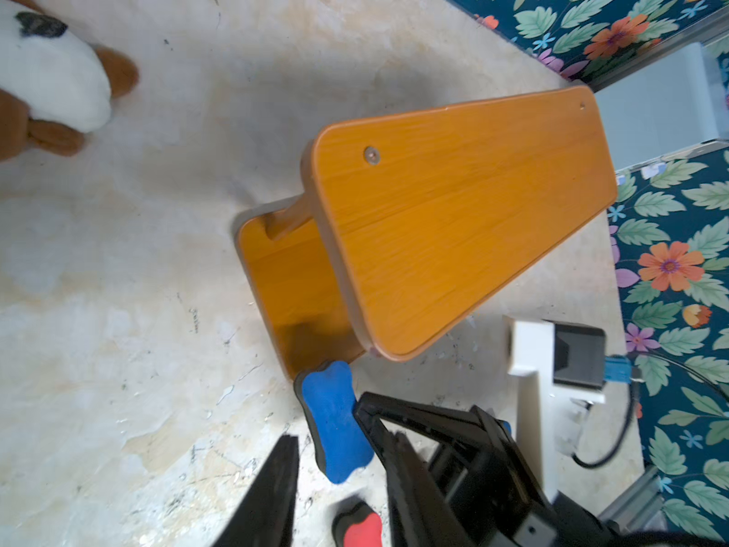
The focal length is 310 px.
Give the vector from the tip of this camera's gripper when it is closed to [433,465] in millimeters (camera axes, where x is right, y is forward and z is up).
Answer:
(43, 74, -48)

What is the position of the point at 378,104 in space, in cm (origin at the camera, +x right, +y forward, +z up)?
(1.4, 34.0, 17.5)

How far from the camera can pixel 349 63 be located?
0.32 meters

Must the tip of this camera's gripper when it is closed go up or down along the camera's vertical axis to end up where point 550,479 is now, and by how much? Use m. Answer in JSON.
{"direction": "down", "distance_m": 0.047}

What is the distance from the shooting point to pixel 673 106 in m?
0.49

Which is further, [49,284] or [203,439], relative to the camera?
[203,439]

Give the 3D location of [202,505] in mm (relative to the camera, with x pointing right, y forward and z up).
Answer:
(-111, 201, -148)

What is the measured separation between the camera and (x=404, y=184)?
0.452ft

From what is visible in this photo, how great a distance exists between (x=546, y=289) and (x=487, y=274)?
39.7cm

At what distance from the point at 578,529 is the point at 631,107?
61.7 centimetres

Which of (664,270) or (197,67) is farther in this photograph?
(664,270)

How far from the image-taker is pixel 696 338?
60.4 cm

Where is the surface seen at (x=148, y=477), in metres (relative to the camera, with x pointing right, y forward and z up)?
(-0.138, 0.186, -0.122)

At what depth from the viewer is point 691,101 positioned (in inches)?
18.68

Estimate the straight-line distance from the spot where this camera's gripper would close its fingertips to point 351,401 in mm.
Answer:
105

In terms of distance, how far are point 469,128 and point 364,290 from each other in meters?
0.11

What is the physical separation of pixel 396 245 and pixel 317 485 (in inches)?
8.49

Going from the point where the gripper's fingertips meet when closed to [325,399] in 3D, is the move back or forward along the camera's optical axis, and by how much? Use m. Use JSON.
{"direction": "forward", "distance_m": 0.092}

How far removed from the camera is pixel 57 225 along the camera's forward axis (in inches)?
6.94

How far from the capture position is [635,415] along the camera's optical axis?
670 mm

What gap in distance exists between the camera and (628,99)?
528 mm

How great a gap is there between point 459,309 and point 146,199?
0.706 ft

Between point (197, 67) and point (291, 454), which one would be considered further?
point (197, 67)

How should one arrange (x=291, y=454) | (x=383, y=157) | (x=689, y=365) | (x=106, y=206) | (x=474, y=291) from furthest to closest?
(x=689, y=365) → (x=106, y=206) → (x=474, y=291) → (x=383, y=157) → (x=291, y=454)

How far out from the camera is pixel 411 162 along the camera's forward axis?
14.2 cm

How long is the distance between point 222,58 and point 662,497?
1.00 m

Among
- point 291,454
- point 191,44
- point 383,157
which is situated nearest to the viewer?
point 291,454
